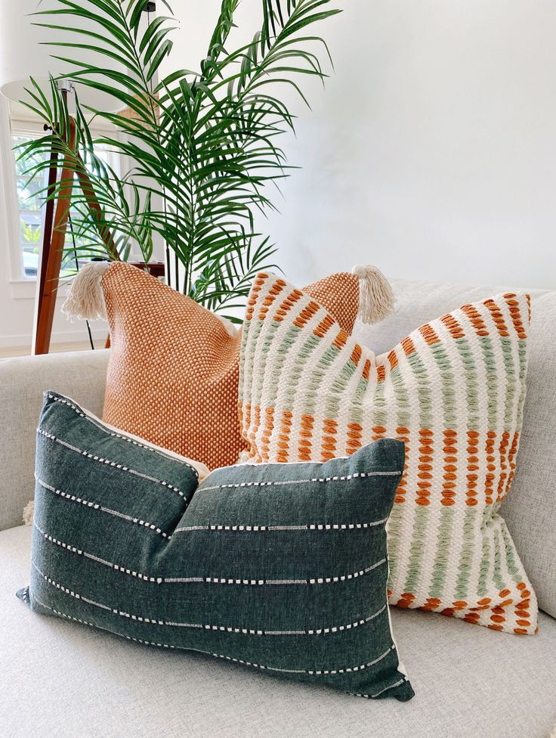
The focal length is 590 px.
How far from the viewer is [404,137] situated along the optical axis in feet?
4.45

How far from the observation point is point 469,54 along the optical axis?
1192mm

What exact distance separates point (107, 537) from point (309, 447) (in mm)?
252

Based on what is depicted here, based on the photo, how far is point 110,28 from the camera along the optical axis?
1.30m

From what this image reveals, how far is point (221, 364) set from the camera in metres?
0.90

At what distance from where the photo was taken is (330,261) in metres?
1.64

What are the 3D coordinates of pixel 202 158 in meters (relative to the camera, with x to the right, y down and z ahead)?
(-0.18, -0.50, 1.40)

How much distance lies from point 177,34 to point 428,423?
2.03 metres

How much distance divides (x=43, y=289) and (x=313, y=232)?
95 centimetres

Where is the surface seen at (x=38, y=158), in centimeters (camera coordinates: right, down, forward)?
(-167, -147, 415)

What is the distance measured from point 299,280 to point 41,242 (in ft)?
3.08

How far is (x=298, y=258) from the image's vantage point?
69.3 inches

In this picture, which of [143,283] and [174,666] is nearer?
[174,666]

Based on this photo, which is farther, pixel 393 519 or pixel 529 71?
pixel 529 71

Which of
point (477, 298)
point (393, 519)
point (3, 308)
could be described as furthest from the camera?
point (3, 308)

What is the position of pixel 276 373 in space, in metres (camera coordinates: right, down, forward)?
(0.00, 0.01, 0.76)

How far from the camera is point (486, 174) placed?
3.93ft

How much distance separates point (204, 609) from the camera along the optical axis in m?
0.60

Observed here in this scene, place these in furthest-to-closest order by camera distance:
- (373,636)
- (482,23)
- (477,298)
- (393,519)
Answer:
1. (482,23)
2. (477,298)
3. (393,519)
4. (373,636)

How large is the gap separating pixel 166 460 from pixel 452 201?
89 cm

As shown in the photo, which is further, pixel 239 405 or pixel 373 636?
pixel 239 405

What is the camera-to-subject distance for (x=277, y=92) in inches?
69.6

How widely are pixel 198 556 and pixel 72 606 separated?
0.60 ft
